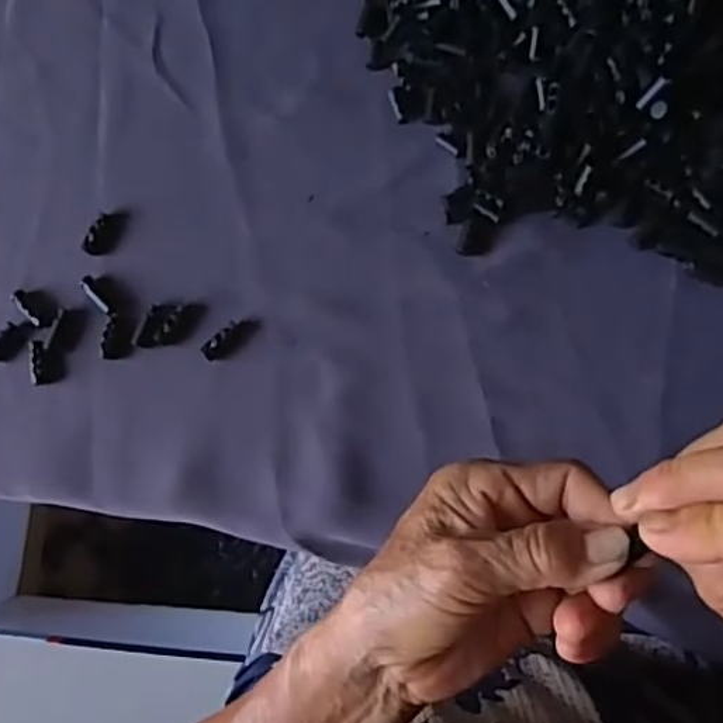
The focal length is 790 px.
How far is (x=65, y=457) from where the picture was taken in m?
0.42

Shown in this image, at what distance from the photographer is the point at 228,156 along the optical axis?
44.1 cm

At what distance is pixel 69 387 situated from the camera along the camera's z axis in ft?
1.40

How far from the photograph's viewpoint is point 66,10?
461mm

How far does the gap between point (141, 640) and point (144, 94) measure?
26.21 inches

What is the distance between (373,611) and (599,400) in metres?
0.19

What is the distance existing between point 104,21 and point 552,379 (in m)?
0.33

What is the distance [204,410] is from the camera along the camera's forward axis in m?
0.42

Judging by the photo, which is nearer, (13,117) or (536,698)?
(536,698)

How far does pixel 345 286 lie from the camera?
42.5 cm

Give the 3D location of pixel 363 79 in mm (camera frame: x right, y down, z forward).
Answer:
(0, -154, 441)

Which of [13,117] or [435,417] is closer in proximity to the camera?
[435,417]

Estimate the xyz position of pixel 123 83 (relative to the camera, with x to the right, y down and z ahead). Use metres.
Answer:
(-0.138, -0.159, 0.453)

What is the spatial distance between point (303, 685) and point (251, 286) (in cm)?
21.8

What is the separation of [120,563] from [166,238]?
59.3 cm

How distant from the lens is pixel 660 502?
25.1 centimetres

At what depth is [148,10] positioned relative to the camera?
1.505ft

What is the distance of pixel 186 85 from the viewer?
45.0 cm

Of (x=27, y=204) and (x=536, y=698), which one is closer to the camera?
(x=536, y=698)

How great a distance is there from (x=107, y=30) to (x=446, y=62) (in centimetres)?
19.7

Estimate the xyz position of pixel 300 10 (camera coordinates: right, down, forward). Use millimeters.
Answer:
(-36, -197, 452)
